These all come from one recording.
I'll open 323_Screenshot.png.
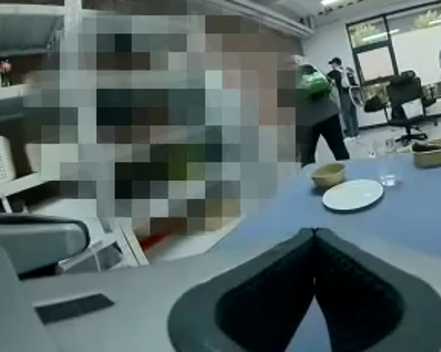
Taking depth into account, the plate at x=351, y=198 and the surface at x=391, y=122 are 3.0 meters apart.
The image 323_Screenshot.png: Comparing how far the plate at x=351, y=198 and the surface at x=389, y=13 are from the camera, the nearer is the plate at x=351, y=198.
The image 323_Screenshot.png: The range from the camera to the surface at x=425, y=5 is 2.5 meters.
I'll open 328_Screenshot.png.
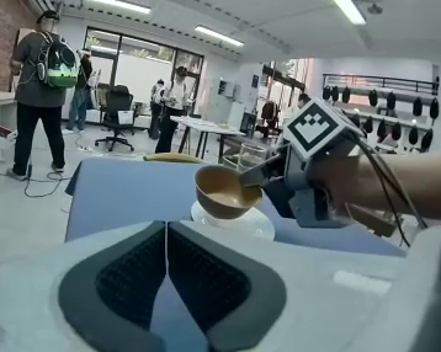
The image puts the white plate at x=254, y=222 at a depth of 0.4 meters.
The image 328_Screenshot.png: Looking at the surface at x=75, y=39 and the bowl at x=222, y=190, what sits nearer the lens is the bowl at x=222, y=190.
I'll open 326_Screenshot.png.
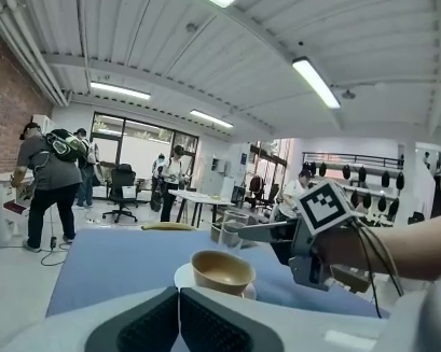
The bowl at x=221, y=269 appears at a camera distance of 0.3 meters.
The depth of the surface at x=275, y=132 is 5.0 meters.
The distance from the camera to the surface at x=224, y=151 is 5.8 meters.
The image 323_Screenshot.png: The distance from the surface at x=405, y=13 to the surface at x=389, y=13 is 0.3 meters.
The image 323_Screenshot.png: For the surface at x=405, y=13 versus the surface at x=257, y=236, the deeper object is the surface at x=405, y=13.
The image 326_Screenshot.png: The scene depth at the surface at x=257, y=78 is 2.8 meters.
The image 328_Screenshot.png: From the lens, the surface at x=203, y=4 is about 2.5 meters away.
